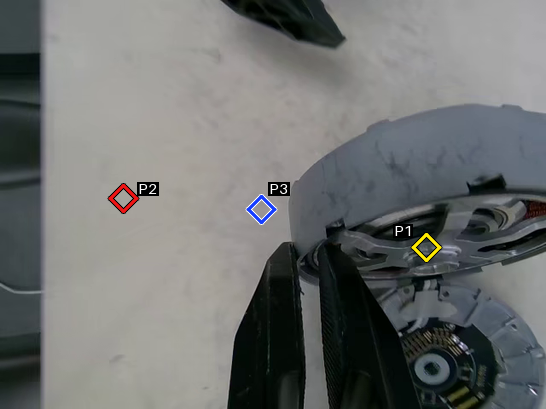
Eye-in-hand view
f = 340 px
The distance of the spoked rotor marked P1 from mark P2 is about 144 millimeters.
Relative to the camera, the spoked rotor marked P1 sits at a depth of 103 millimeters.
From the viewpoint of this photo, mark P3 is 178 millimeters away.
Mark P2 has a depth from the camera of 174 millimeters.
